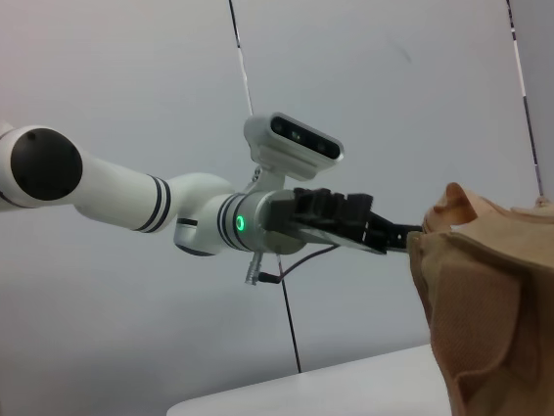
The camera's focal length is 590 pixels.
How far from the camera would you say point (x=109, y=278) is? Around 822 mm.
So which is further, point (x=101, y=200) or point (x=285, y=274)? Point (x=285, y=274).
depth of point (x=252, y=407) Around 739 mm.
distance from camera to point (x=238, y=303)? Around 844 mm.
What's the z-distance of point (x=82, y=241) from the camera? Around 818 mm.
How far from the camera would you say point (x=56, y=140) is? Around 492 mm.
Estimate the true distance between point (x=109, y=278) and point (x=252, y=407). Around 263 mm.
